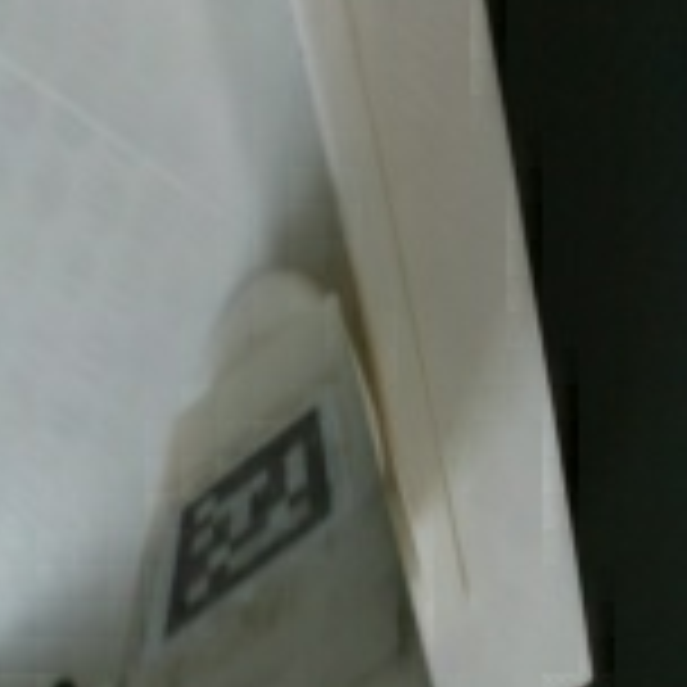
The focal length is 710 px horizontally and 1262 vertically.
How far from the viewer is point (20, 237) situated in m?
0.138

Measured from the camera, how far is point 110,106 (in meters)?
0.137

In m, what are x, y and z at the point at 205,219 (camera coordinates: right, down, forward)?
(-0.028, -0.014, 0.142)

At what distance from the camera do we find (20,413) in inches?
5.63

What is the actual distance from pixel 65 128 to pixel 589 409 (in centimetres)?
11.5

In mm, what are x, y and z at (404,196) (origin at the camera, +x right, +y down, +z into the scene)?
(10, -14, 120)

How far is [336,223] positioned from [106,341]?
48 mm

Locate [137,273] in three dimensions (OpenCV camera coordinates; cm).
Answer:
(-4.1, -0.8, 14.2)

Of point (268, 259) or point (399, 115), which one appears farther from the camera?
point (268, 259)

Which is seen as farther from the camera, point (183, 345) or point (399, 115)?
point (183, 345)

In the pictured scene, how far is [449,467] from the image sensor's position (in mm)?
128

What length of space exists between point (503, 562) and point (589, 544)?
4.3 centimetres

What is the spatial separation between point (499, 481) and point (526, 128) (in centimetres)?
4.5

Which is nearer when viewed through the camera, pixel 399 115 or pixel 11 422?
pixel 399 115

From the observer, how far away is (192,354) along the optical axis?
14.6 cm

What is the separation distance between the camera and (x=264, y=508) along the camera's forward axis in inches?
3.45

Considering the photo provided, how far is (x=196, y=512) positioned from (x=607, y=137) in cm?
10.2

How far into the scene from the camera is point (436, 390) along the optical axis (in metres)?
0.126

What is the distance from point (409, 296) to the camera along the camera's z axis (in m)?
0.122

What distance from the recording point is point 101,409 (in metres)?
0.145
